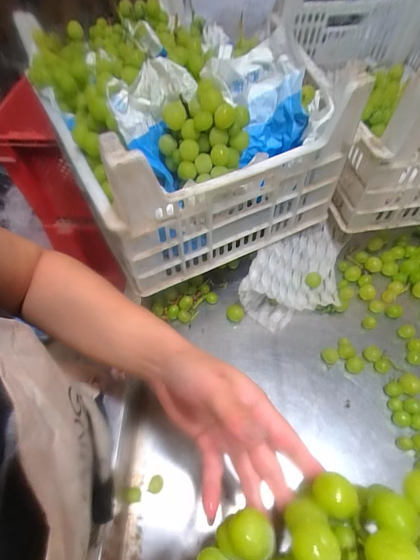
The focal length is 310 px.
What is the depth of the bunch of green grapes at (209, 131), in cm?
45.5
